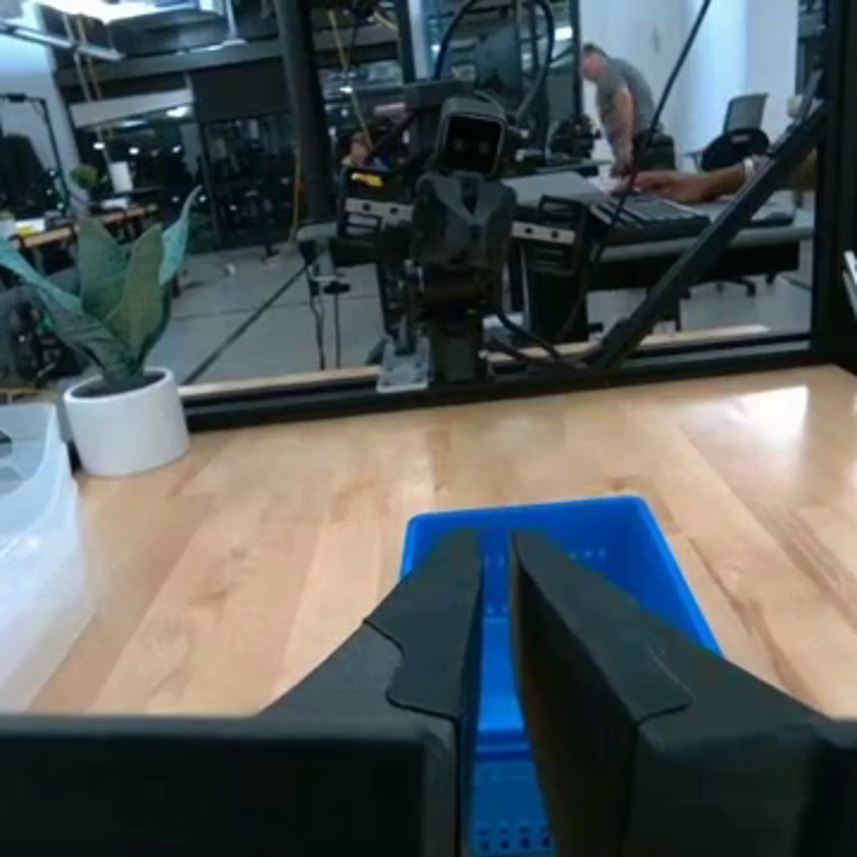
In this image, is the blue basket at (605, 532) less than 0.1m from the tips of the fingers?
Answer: No
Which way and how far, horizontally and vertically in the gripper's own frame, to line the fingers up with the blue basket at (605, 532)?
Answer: 0.078m right / 0.112m down
